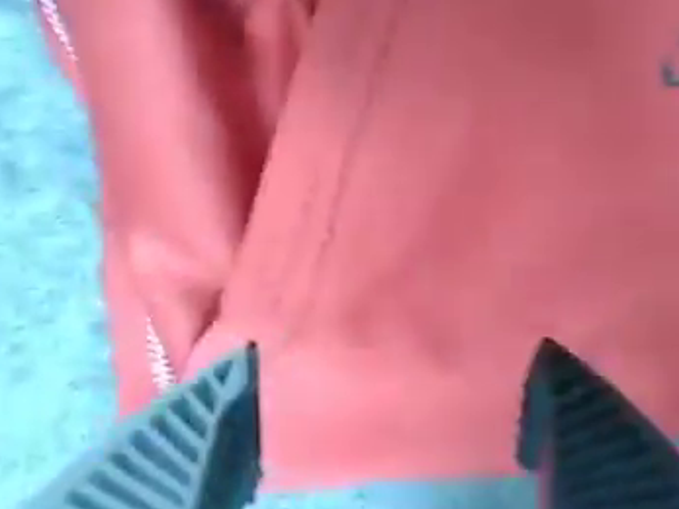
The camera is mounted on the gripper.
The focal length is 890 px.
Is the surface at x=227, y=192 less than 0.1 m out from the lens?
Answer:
no
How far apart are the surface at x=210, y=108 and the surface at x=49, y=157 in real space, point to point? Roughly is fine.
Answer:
0.04 m
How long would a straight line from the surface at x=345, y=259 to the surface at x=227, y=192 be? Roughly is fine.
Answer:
0.03 m
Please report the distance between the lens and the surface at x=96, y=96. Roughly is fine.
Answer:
0.20 m
